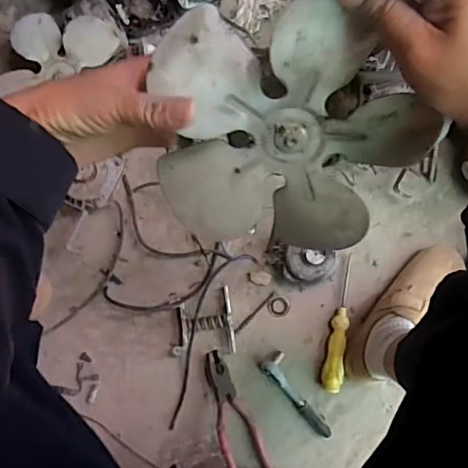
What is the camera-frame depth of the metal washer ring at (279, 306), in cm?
80.5
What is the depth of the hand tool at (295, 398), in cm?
78.1
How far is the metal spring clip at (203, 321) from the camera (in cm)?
76.8
